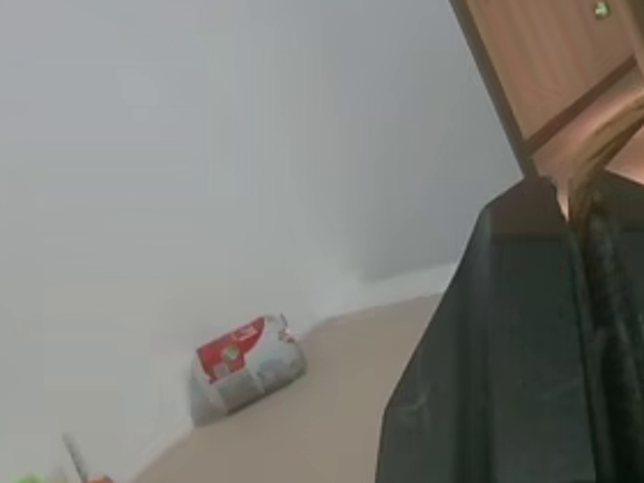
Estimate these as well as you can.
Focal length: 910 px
[INFO] depth reading for point (578, 394): 63 mm.
[INFO] distant one of point (617, 208), point (288, 353): Point (288, 353).
[INFO] point-to-point distance point (527, 295)–point (578, 394): 10 mm.
[INFO] closer to viewer point (527, 295) vs point (249, 311): Point (527, 295).
